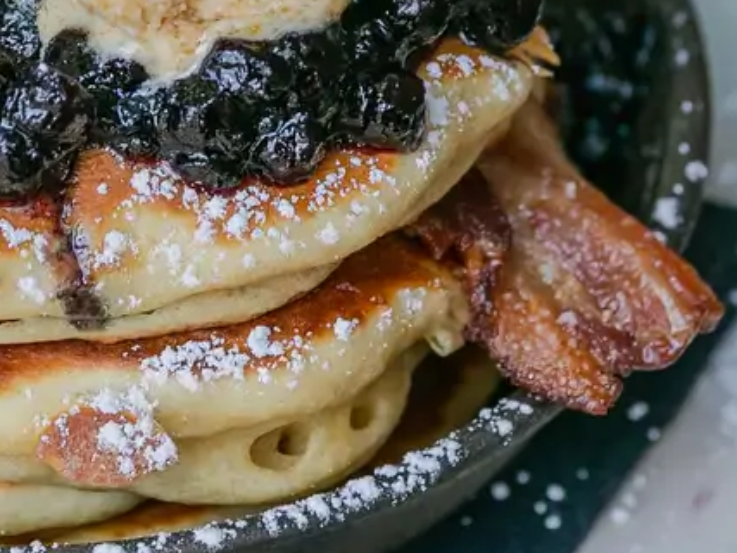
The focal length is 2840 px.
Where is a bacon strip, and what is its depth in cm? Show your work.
Position in the image: (561, 275)
Edge pixels: (472, 175), (648, 365)
Size in the image = sqrt((648 - 472)**2 + (365 - 175)**2) = 259 px
Real size ~ 3.7 cm
Depth = focal length * real size / size in the image = 2840 * 3.7 / 259 = 40.6 cm
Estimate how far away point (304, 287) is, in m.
0.39
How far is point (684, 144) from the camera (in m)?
0.44
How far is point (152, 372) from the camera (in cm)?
38.1
